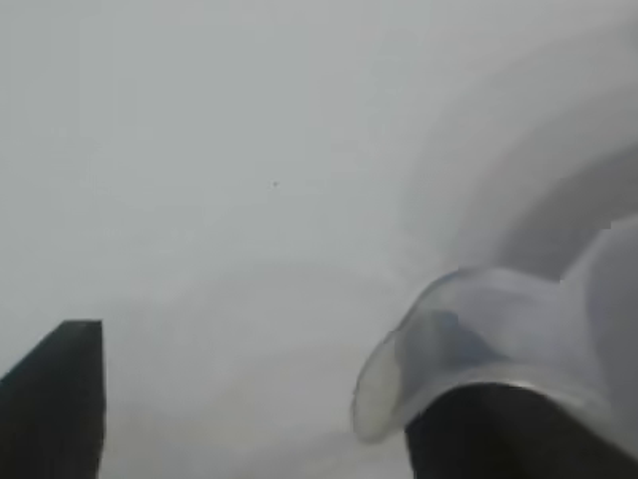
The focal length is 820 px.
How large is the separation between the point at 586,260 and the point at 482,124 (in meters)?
0.064

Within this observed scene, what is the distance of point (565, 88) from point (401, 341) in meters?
0.121

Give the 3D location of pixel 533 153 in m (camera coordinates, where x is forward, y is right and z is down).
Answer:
(0.268, 0.069, -0.028)

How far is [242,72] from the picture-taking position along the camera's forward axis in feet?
1.023

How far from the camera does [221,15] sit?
0.340 meters

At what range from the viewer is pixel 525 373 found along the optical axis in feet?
0.717

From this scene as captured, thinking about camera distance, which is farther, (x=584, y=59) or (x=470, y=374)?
(x=584, y=59)

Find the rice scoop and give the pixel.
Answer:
(495,323)

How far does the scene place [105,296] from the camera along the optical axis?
246 millimetres

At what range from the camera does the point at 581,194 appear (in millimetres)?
254

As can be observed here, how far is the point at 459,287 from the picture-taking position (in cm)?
23.5

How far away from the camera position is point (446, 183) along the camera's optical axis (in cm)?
26.3

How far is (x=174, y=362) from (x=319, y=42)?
0.150 m

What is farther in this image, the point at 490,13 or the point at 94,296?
the point at 490,13

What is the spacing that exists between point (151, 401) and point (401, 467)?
0.068 m

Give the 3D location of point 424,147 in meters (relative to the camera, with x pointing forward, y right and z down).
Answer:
(0.276, 0.035, -0.031)

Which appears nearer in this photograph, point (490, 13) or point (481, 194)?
point (481, 194)

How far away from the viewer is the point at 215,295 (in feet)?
0.797
